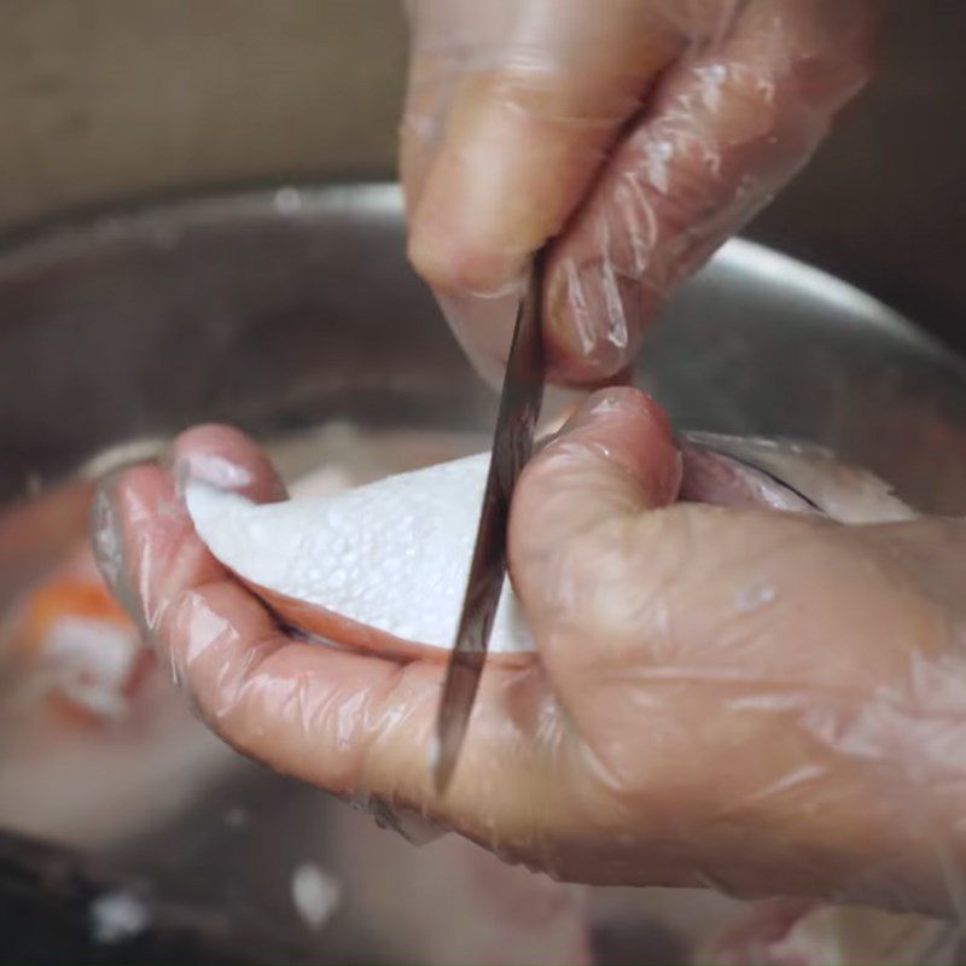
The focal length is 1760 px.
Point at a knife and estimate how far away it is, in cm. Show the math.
Position in the image: (494, 524)
Opposite edges: (441, 790), (542, 254)
Size in pixels = √((542 − 441)² + (790 − 254)²) = 545 px
Actual size ≈ 8.2 cm
Distance from the camera = focal length × actual size ÷ size in pixels = 1760 × 8.2 ÷ 545 = 26.5 cm
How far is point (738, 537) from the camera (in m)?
0.250
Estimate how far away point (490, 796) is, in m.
0.262
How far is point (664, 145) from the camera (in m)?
0.299
